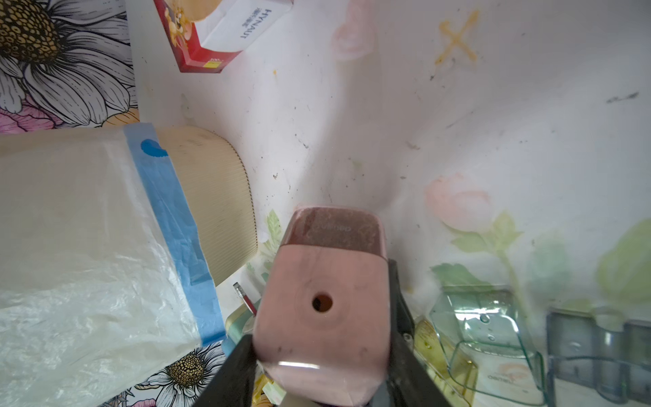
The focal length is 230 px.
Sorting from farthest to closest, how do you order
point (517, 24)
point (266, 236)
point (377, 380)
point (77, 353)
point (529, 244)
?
point (266, 236), point (77, 353), point (529, 244), point (517, 24), point (377, 380)

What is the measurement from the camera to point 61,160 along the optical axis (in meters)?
0.17

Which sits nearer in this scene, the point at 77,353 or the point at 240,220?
the point at 77,353

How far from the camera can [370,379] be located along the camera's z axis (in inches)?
3.06

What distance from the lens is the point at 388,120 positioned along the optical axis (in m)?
0.17

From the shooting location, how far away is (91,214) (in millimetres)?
167

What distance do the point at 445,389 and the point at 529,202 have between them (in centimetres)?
17.6

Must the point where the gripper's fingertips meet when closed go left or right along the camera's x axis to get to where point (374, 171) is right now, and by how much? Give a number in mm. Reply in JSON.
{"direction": "right", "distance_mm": 45}

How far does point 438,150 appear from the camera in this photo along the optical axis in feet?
0.50

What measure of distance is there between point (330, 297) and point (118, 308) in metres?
0.19

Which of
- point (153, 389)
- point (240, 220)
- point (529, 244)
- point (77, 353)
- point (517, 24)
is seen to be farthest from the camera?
point (153, 389)

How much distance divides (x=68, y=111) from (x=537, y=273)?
67.8cm

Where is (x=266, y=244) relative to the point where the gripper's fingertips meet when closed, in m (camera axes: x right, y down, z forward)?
(-0.082, -0.005, 0.252)

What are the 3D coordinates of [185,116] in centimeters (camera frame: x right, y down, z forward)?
(-21.0, -14.0, 35.7)

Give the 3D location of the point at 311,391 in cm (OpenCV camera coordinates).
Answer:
(-0.3, 6.3, 8.7)

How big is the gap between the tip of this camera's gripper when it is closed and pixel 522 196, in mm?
138

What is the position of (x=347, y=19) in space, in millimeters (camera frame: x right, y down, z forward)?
(19, -123, 156)

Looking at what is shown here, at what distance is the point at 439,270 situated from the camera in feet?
0.60

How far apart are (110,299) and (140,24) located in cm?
37.5

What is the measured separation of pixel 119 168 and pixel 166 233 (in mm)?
63

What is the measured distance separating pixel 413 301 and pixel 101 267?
0.831ft

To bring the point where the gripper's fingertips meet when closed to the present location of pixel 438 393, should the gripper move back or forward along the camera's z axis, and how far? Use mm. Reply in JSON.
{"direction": "back", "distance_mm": 33}

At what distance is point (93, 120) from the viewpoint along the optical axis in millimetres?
450

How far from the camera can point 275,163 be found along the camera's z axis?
10.37 inches

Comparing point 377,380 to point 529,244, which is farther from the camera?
point 529,244

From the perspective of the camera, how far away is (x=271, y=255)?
1.149 ft

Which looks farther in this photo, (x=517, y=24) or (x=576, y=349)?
(x=576, y=349)
